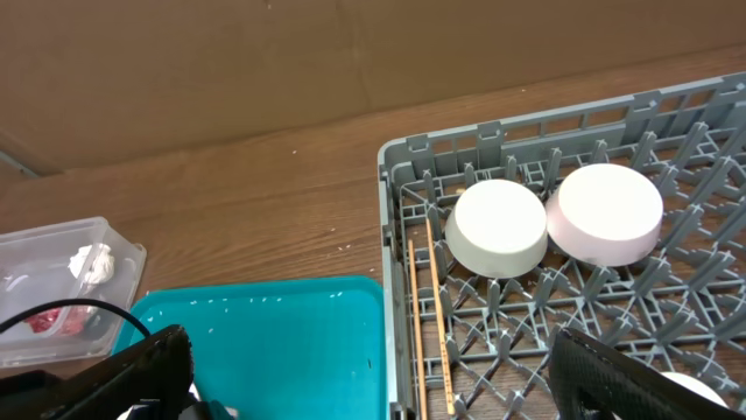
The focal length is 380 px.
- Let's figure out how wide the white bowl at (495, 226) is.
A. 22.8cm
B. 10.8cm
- B.
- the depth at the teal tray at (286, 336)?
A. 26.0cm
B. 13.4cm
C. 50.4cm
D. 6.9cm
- C.
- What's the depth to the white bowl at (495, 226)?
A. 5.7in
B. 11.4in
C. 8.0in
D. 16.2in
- D.
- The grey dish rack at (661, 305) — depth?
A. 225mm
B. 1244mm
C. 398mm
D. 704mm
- C.
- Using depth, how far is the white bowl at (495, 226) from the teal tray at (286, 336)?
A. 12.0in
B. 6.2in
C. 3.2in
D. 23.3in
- A.
